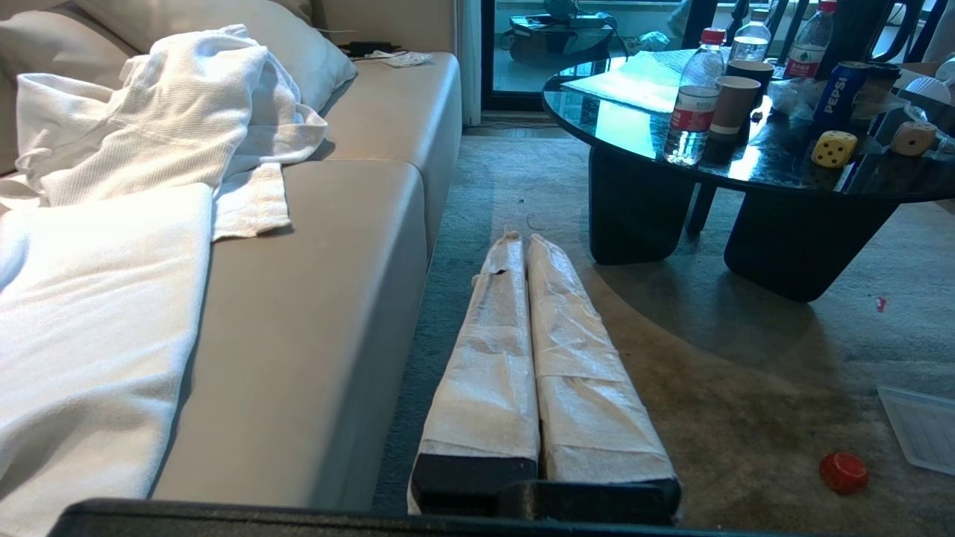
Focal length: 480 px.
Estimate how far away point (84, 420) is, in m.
0.372
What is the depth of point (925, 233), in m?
1.482
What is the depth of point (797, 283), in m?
1.186
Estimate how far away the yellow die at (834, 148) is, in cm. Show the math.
Physical size: about 5.6 cm
Opposite edges: (818, 142), (851, 156)
Apparent size = sqrt((851 - 818)^2 + (156 - 142)^2) = 36 px
Distance from the camera = focal length * physical size / apparent size = 480 * 5.6 / 36 = 74.7 cm
